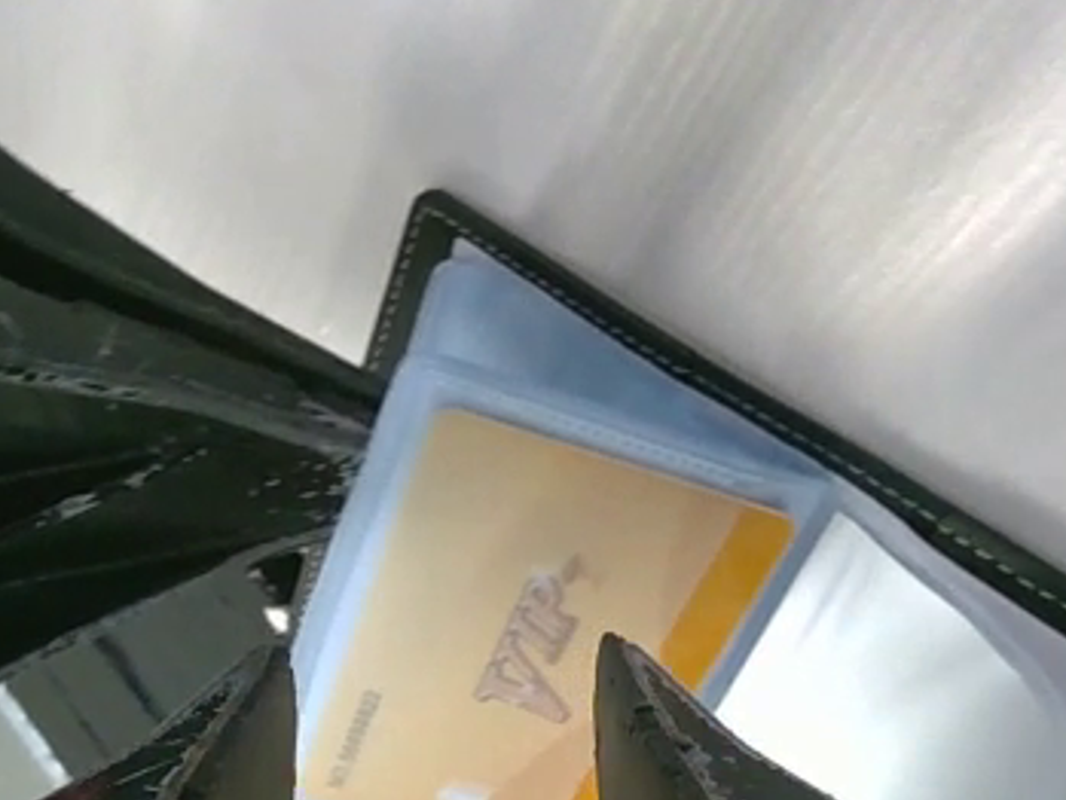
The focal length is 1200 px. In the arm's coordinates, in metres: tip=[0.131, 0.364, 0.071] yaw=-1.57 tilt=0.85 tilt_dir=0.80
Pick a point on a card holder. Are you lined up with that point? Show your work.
Card holder: pixel (914, 664)
Going straight down, the gripper lands at: (599, 585)
Error right in the image ~ 0.041 m
Error up in the image ~ -0.007 m
Image right, in the arm's axes = (cos(yaw), sin(yaw)) = (cos(-1.57), sin(-1.57)) = (0.001, -1.000)
Image up, in the arm's axes = (-sin(yaw), cos(yaw)) = (1.000, 0.001)
Move = error right * image right + error up * image up = 0.041 * (0.001, -1.000) + (-0.007) * (1.000, 0.001) = (-0.007, -0.041) m
Target = tip + move = (0.131, 0.364) + (-0.007, -0.041) = (0.124, 0.323) m
Length of the move = sqrt((-0.007)**2 + (-0.041)**2) = 0.042 m
Lined up (within 0.02 m)? 0.042 >= 0.02, so no
